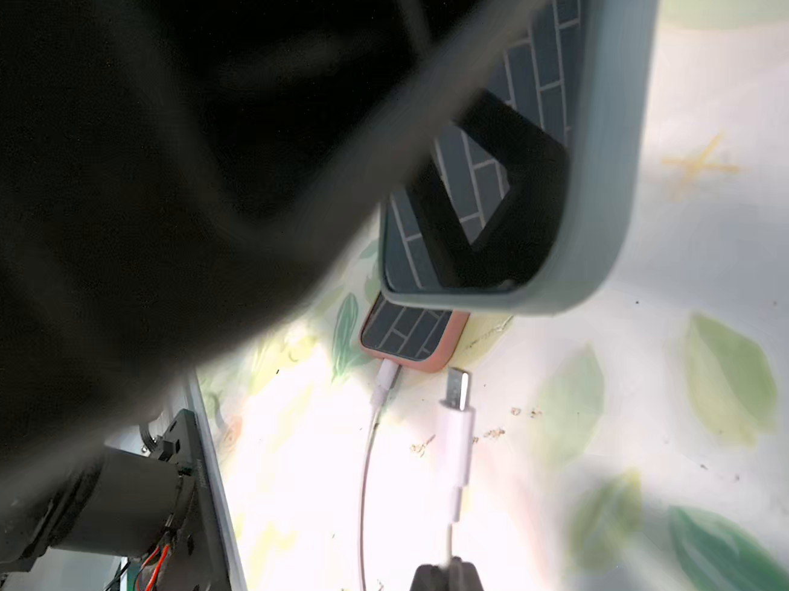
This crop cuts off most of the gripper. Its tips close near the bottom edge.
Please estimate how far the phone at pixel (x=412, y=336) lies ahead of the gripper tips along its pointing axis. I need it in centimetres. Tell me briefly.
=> About 13.2 cm along the axis.
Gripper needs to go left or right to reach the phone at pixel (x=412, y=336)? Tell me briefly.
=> Easy: left.
